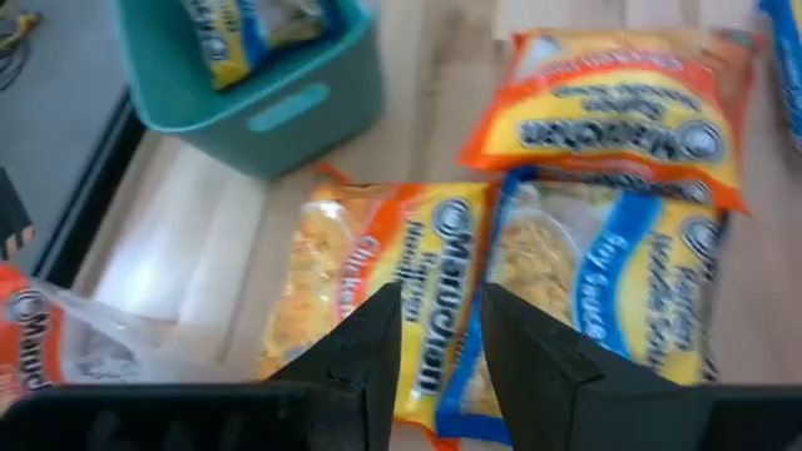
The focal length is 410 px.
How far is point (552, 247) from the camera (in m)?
0.198
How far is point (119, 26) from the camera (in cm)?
26.1
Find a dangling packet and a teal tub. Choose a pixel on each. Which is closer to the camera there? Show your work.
Dangling packet: pixel (619, 105), depth ~ 20.0 cm
Teal tub: pixel (263, 124), depth ~ 22.7 cm
Depths: 20.0 < 22.7
Answer: dangling packet
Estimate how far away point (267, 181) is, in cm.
28.6
